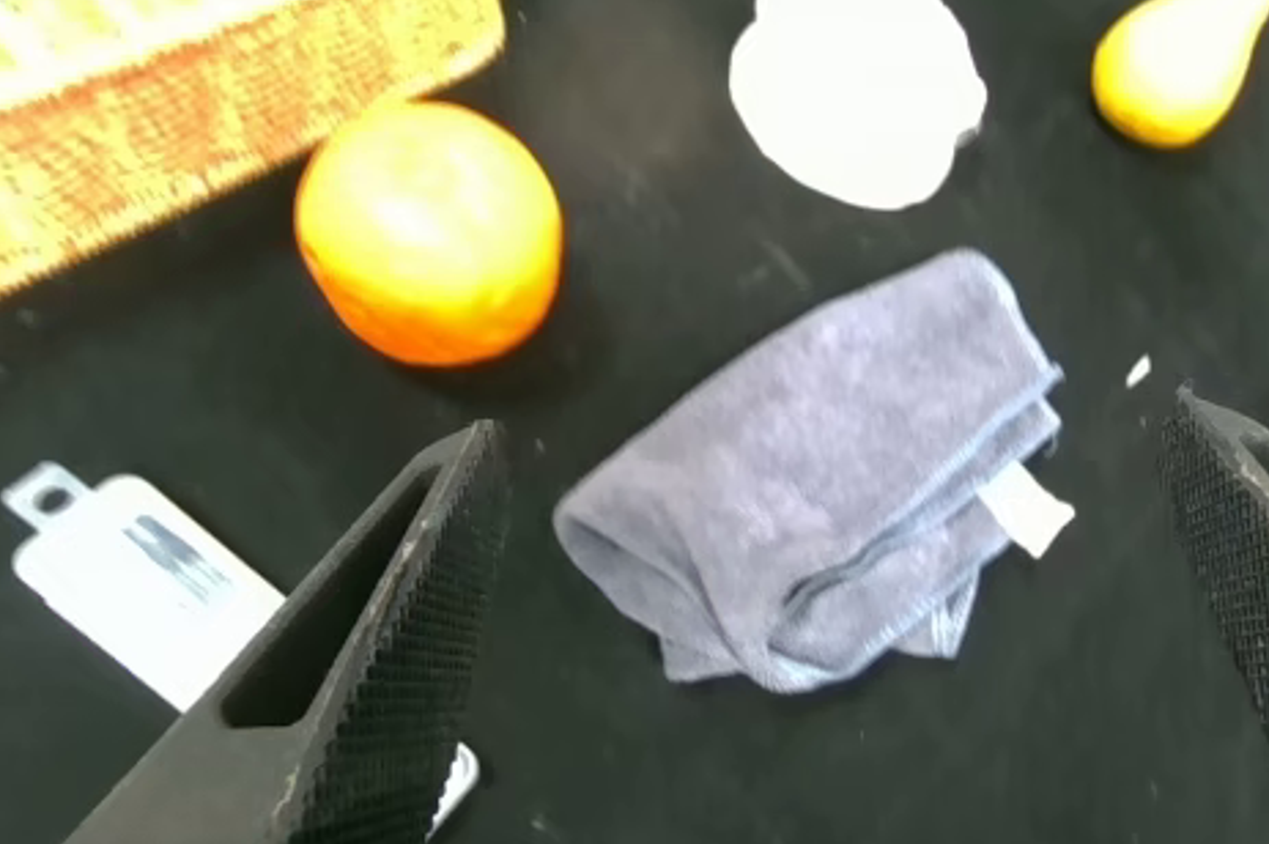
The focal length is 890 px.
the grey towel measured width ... 5 inches.
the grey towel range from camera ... 11 inches.
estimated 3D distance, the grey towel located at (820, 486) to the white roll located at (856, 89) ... 7 inches.
